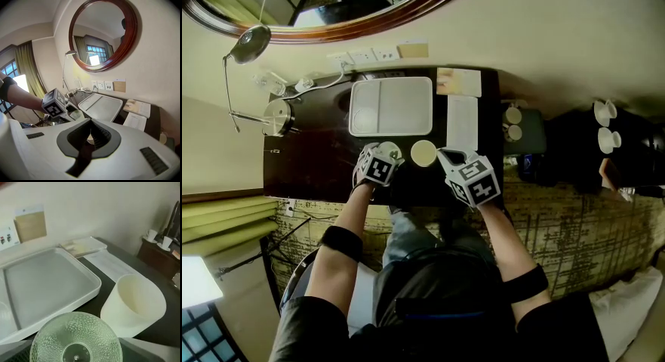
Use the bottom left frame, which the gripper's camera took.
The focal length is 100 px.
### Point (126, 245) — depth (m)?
approx. 0.844 metres

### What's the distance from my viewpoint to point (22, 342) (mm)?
approx. 54 millimetres

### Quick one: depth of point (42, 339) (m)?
approx. 0.060 metres

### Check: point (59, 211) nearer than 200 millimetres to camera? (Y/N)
N

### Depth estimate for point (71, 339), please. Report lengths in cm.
approx. 7.0 centimetres

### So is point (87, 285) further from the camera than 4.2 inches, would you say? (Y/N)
Y

